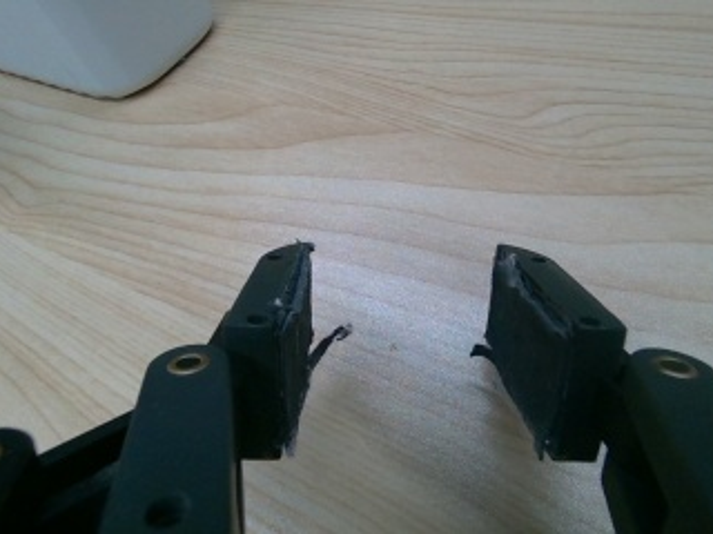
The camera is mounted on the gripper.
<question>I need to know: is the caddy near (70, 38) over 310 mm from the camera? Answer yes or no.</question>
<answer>No.</answer>
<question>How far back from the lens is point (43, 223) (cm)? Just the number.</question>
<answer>17.1</answer>
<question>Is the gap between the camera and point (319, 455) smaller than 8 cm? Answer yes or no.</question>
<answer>No.</answer>
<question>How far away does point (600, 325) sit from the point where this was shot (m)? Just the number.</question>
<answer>0.070</answer>
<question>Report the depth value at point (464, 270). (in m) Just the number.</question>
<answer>0.130</answer>
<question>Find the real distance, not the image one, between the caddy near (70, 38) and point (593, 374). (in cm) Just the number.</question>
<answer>20.2</answer>
